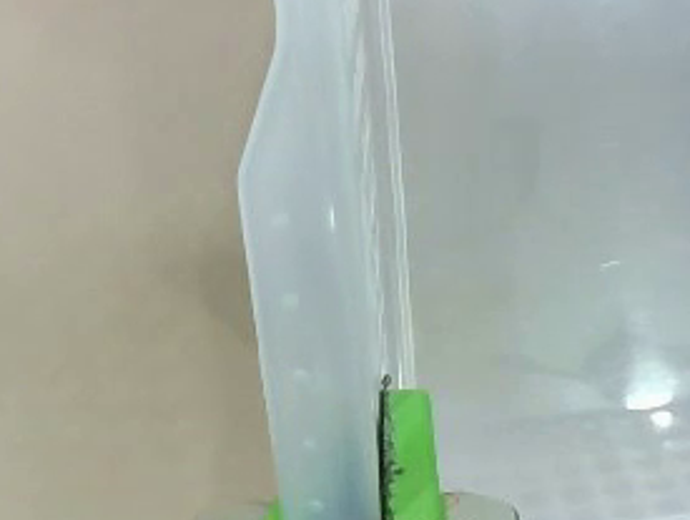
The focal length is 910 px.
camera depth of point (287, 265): 109 millimeters
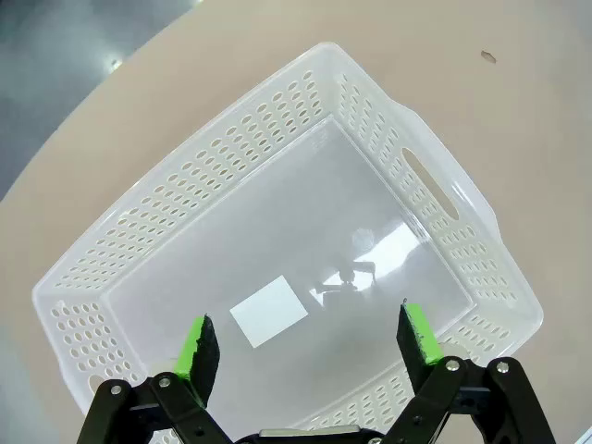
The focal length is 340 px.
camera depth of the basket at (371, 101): 189 millimeters
